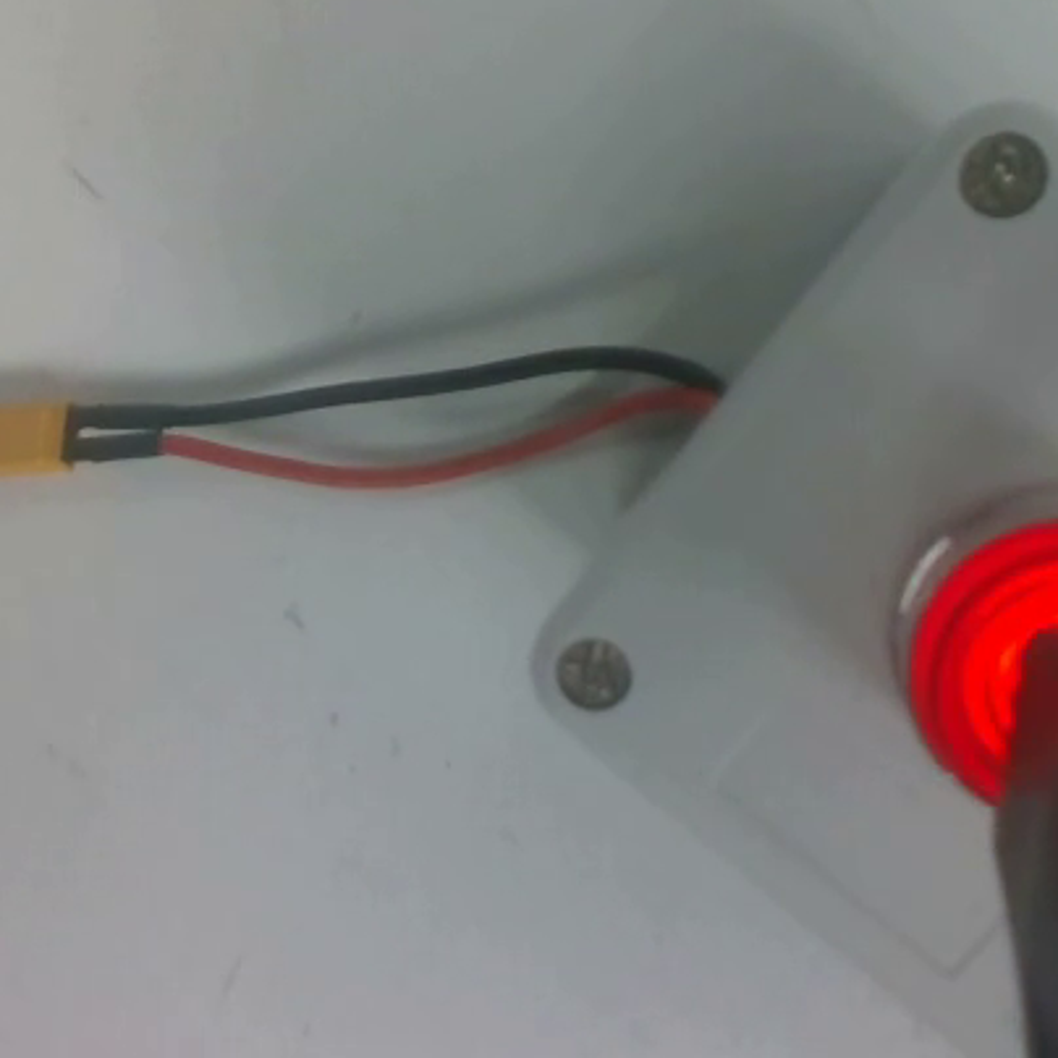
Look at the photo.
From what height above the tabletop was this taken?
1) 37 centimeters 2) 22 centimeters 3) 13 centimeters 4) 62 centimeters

2) 22 centimeters

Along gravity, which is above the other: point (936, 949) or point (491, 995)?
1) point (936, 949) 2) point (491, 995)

1) point (936, 949)

